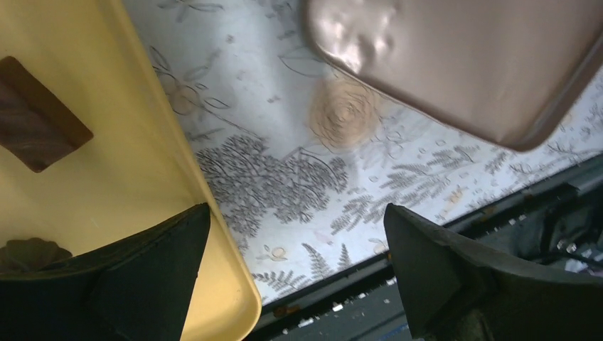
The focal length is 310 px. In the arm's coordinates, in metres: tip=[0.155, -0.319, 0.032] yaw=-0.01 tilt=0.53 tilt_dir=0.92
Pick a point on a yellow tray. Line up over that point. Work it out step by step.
Yellow tray: at (129, 181)
Spot straight below the gripper: (286, 192)
Offset right in the image ~ -0.073 m
Offset up in the image ~ 0.018 m
Image right, in the arm's axes = (cos(yaw), sin(yaw)) = (cos(-0.01), sin(-0.01)) = (1.000, -0.010)
Image up, in the arm's axes = (-sin(yaw), cos(yaw)) = (0.010, 1.000)
Move = offset right * image right + offset up * image up = -0.073 * (1.000, -0.010) + 0.018 * (0.010, 1.000) = (-0.073, 0.019) m
Target = tip + move = (0.155, -0.319) + (-0.073, 0.019) = (0.082, -0.300) m
Distance to move = sqrt((-0.073)**2 + 0.019**2) = 0.075 m
Lined up already (within 0.02 m)? 0.075 >= 0.02, so no
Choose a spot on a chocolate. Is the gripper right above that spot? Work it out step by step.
Chocolate: at (45, 133)
Spot straight below the gripper: (286, 192)
Offset right in the image ~ -0.092 m
Offset up in the image ~ 0.047 m
Image right, in the arm's axes = (cos(yaw), sin(yaw)) = (cos(-0.01), sin(-0.01)) = (1.000, -0.010)
Image up, in the arm's axes = (-sin(yaw), cos(yaw)) = (0.010, 1.000)
Move = offset right * image right + offset up * image up = -0.092 * (1.000, -0.010) + 0.047 * (0.010, 1.000) = (-0.092, 0.048) m
Target = tip + move = (0.155, -0.319) + (-0.092, 0.048) = (0.063, -0.271) m
Distance to move = sqrt((-0.092)**2 + 0.048**2) = 0.104 m
Lined up (within 0.02 m)? 0.104 >= 0.02, so no
